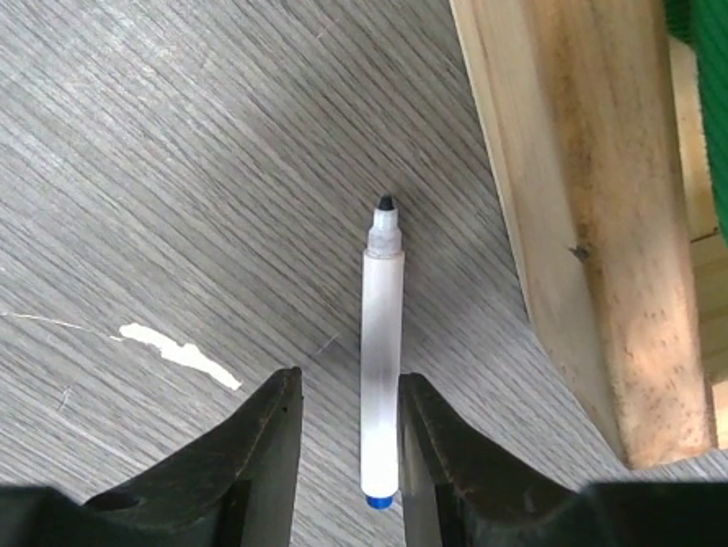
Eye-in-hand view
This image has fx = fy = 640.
In this picture, how far from the camera is pixel (57, 72)? Reply in plain English.

Approximately 12.6cm.

Find the depth of pixel (239, 15). Reply in plain English.

12.6cm.

camera to pixel (337, 420) distance pls
Reply in plain English.

Around 16.6cm.

Which one is closer up, pixel (90, 242) or pixel (692, 291)? Reply in plain English.

That would be pixel (692, 291).

What is the Euclidean distance between pixel (692, 291) and pixel (351, 5)? Reply in plain English.

I'd say 8.1cm.

Range to pixel (168, 40)? Reply in plain English.

Roughly 12.6cm.

